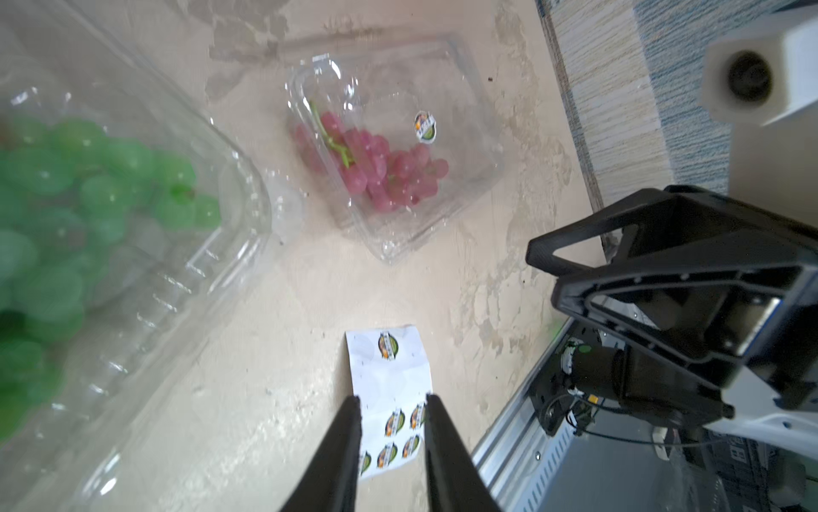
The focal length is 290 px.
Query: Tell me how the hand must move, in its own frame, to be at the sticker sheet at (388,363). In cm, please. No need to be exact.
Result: In the end effector's own frame, reaching the sticker sheet at (388,363) takes a move of 1 centimeter left, 10 centimeters down and 11 centimeters forward.
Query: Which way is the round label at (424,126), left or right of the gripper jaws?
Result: Right, judging by the image.
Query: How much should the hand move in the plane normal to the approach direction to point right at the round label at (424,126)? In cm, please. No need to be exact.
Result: To line the gripper up with the round label at (424,126) in its own frame, it should move 2 centimeters right and 7 centimeters up.
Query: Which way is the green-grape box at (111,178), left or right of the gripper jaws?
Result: Left, judging by the image.
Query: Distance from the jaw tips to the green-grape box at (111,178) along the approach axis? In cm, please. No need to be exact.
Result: Close to 7 centimeters.
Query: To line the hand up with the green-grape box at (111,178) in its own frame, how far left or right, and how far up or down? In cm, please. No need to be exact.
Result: The gripper should go 13 centimeters left and 6 centimeters up.
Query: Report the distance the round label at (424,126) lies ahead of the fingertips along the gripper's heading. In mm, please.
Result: 167 millimeters along the approach axis.
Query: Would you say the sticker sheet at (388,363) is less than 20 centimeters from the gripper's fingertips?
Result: yes
